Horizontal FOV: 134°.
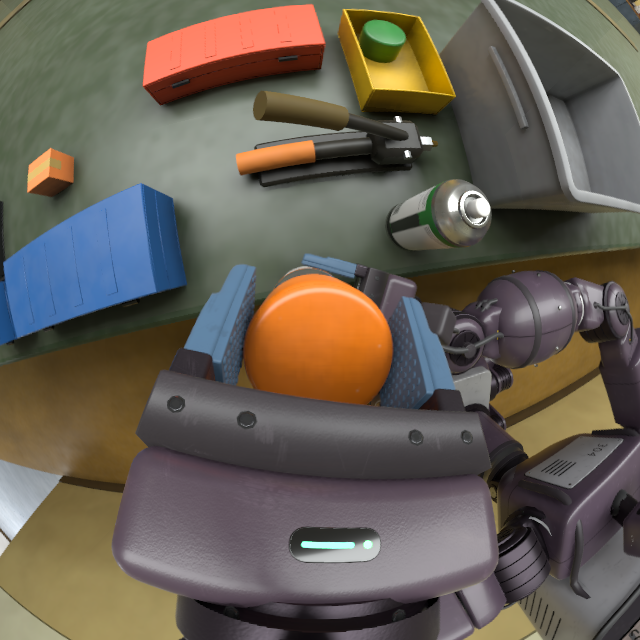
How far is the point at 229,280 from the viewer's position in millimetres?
103

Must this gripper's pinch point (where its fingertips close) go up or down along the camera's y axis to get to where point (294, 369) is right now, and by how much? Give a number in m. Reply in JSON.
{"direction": "down", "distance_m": 0.024}

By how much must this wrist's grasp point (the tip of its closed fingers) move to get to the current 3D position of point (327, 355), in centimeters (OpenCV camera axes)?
(0.2, 1.8, -2.2)

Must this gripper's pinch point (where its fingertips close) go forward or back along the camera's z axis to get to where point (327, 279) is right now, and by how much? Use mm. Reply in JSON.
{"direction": "back", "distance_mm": 18}

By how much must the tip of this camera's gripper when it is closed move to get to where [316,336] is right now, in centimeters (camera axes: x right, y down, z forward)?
(-0.3, 1.1, -2.4)

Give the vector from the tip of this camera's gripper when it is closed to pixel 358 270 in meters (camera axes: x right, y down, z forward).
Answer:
(0.035, -0.043, 0.122)

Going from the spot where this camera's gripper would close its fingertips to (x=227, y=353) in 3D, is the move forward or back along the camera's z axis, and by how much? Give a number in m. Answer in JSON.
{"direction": "back", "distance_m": 0.047}

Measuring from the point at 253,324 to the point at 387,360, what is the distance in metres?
0.06

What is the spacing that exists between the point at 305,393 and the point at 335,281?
4.8 centimetres

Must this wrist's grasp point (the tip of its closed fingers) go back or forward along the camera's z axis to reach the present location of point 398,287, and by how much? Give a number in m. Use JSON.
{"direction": "forward", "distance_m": 0.122}

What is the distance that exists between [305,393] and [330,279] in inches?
1.94

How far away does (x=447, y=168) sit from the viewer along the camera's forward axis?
0.32 meters

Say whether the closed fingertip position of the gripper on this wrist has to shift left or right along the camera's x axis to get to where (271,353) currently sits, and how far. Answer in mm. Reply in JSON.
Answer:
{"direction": "left", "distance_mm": 21}

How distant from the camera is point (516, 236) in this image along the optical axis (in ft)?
1.15

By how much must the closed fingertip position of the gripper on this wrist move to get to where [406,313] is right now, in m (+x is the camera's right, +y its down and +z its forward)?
(0.036, 0.001, -0.017)

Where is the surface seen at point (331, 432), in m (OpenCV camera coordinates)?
(0.003, 0.027, 0.062)

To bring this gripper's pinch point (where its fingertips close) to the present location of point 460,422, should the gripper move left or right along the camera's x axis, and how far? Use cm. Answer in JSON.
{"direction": "right", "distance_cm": 4.0}

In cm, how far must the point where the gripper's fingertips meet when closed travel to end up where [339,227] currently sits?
22.8

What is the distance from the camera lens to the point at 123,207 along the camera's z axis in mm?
221

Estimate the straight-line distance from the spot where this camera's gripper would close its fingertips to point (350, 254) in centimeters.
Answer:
22.3
